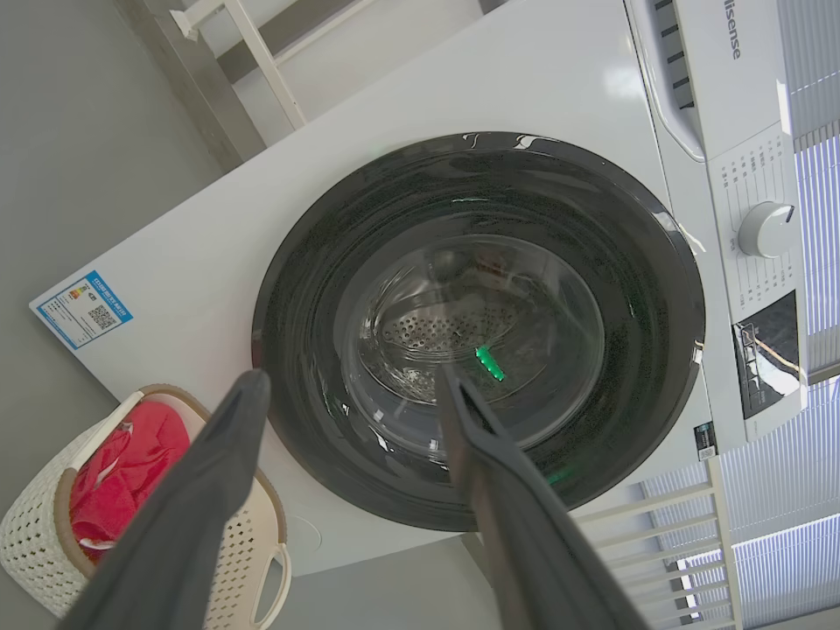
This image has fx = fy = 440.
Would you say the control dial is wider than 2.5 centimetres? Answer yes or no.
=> Yes.
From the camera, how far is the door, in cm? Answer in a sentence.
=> It's about 41.6 centimetres away.
